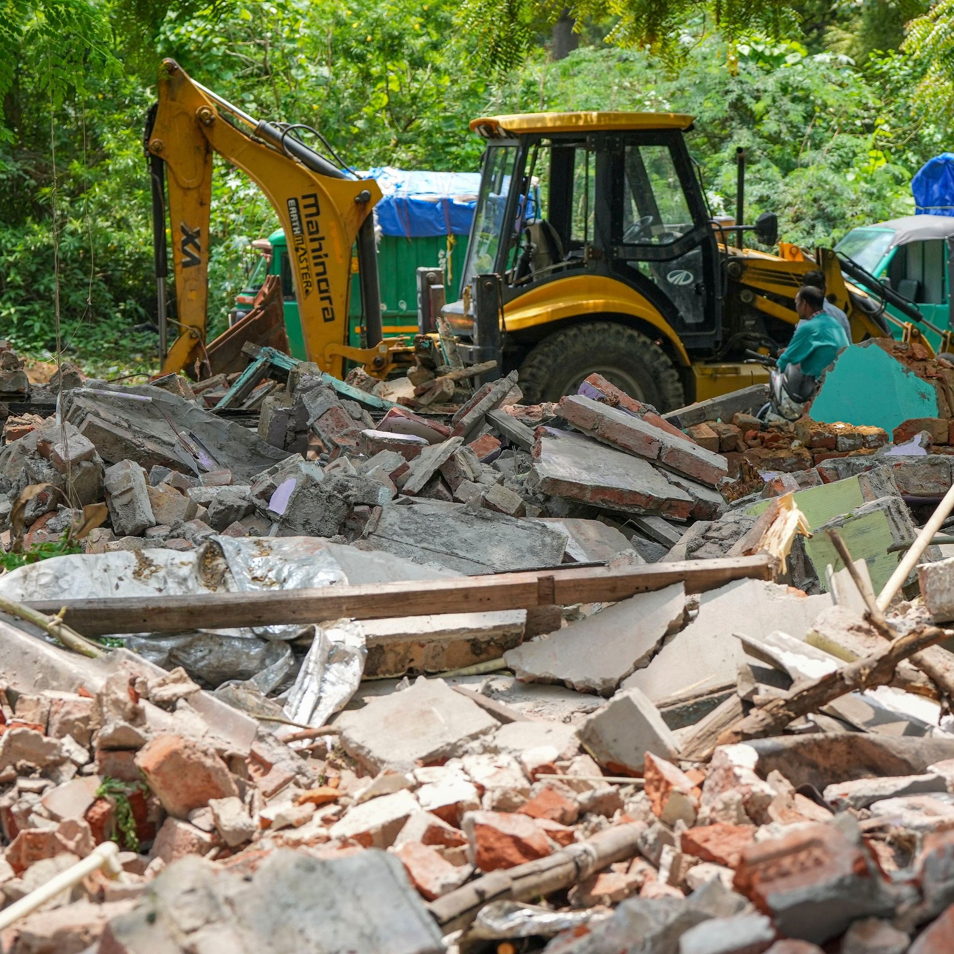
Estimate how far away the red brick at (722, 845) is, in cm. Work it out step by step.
Opposite edges: (680, 836), (754, 841)
Actual size ≈ 18.6 cm
Size in pixels = √((754 - 680)² + (841 - 836)²) = 74 px
Focal length ≈ 1370 px
Depth = focal length · actual size / size in pixels = 1370 · 18.6 / 74 = 344.4 cm
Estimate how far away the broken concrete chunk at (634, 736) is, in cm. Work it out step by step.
Opposite edges: (618, 692), (673, 760)
Actual size ≈ 25.9 cm
Size in pixels = √((673 - 618)² + (760 - 692)²) = 87 px
Depth = focal length · actual size / size in pixels = 1370 · 25.9 / 87 = 407.9 cm
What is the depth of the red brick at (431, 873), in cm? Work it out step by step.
Opposite edges: (406, 842), (440, 896)
Actual size ≈ 15.6 cm
Size in pixels = √((440 - 406)² + (896 - 842)²) = 64 px
Depth = focal length · actual size / size in pixels = 1370 · 15.6 / 64 = 333.9 cm
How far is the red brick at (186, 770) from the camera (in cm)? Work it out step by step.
Opposite edges: (160, 734), (205, 805)
Actual size ≈ 23.0 cm
Size in pixels = √((205 - 160)² + (805 - 734)²) = 84 px
Depth = focal length · actual size / size in pixels = 1370 · 23.0 / 84 = 375.1 cm
